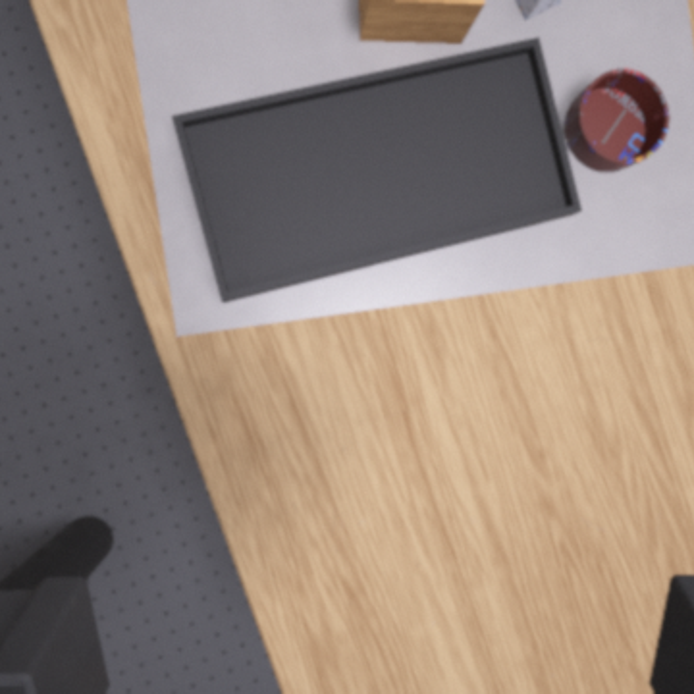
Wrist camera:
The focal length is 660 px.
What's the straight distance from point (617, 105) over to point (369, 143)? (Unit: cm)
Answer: 18.0 cm
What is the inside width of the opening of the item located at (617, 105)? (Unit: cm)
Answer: 5.8 cm
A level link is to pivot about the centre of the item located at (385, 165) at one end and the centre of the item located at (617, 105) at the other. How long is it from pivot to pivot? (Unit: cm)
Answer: 16.3 cm
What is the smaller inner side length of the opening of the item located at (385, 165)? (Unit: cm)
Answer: 10.9 cm
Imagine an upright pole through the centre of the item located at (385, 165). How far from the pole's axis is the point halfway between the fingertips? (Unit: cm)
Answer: 17.0 cm
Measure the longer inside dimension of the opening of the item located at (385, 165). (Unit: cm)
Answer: 23.7 cm
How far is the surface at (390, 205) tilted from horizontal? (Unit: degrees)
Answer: 0 deg
